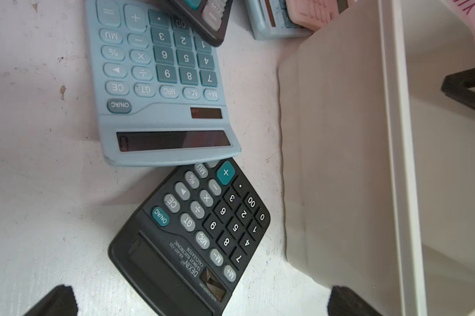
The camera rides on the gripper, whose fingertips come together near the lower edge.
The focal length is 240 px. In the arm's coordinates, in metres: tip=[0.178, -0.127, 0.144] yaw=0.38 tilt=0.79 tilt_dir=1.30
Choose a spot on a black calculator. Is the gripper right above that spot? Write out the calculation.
Black calculator: at (193, 247)
Going straight down, the gripper lands at: (144, 252)
Offset right in the image ≈ 0.045 m
Offset up in the image ≈ -0.003 m
Image right, in the arm's axes = (cos(yaw), sin(yaw)) = (cos(0.38), sin(0.38)) = (0.929, 0.371)
Image up, in the arm's axes = (-sin(yaw), cos(yaw)) = (-0.371, 0.929)
Move = offset right × image right + offset up × image up = 0.045 × (0.929, 0.371) + (-0.003) × (-0.371, 0.929) = (0.043, 0.014) m
Goal = tip + move = (0.178, -0.127) + (0.043, 0.014) = (0.221, -0.113) m
Distance to move = √(0.043² + 0.014²) = 0.045 m
Lined up (within 0.02 m)? 0.045 ≥ 0.02, so no
